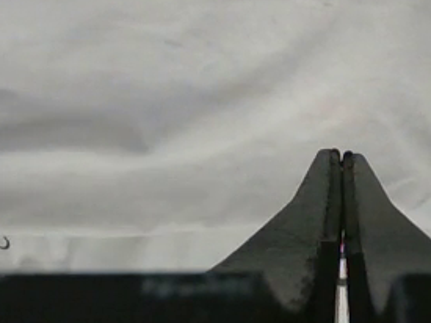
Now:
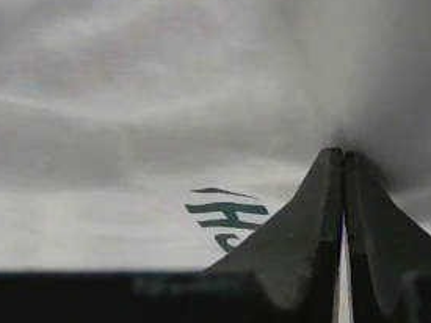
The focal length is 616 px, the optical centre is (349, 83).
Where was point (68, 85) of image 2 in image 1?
[254, 147]
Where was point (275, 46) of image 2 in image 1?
[386, 117]
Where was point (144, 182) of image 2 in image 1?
hidden
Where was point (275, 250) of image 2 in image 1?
on the gripper
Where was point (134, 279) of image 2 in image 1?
on the gripper
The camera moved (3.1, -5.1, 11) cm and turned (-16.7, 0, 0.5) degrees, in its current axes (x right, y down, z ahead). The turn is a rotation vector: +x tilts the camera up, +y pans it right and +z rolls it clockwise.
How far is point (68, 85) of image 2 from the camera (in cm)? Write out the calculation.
Same point in image 1: (254, 147)
Lens distortion: small
With the camera's turn undone = (254, 147) rotated by (16.7, 0, -0.5) degrees = (253, -33)
Disparity in x = 253 - 68 = 185 px
Pixels from centre = 253 - 349 = -96 px
Depth = (focal length * move right - pixels from centre * move ahead) / disparity = (616 * 3.1 - (-96) * 11) / 185 = (1909.6 - (-1056)) / 185 = 2965.6 / 185 = 16.0 cm
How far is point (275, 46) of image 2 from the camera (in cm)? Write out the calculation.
Same point in image 1: (386, 117)
Lens distortion: small
With the camera's turn undone = (386, 117) rotated by (16.7, 0, -0.5) degrees = (387, -66)
Disparity in x = 387 - 275 = 112 px
Pixels from centre = 387 - 349 = 38 px
Depth = (focal length * move right - pixels from centre * move ahead) / disparity = (616 * 3.1 - 38 * 11) / 112 = (1909.6 - 418) / 112 = 1491.6 / 112 = 13.3 cm
